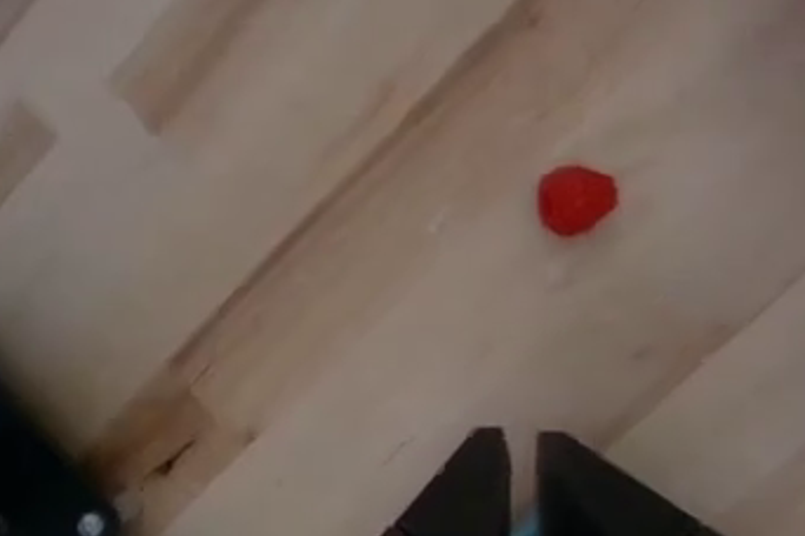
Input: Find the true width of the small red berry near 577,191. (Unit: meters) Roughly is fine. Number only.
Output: 0.03
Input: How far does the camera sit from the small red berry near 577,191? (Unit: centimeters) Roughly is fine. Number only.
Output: 25
